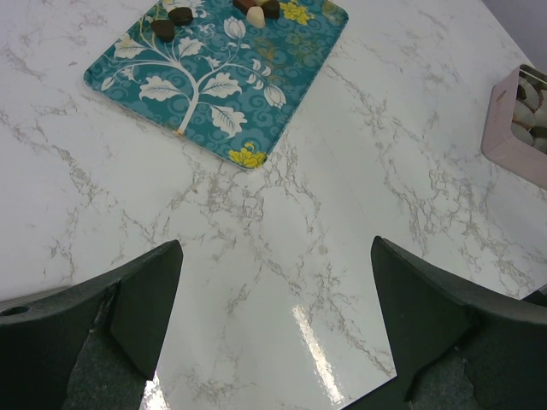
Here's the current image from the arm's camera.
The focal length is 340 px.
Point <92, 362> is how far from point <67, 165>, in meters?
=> 0.392
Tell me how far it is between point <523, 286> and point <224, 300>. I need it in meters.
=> 0.416
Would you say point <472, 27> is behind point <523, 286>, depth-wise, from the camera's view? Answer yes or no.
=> yes
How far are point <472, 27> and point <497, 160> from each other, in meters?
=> 0.322
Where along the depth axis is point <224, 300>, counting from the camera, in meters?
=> 0.378
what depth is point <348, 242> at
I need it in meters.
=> 0.436
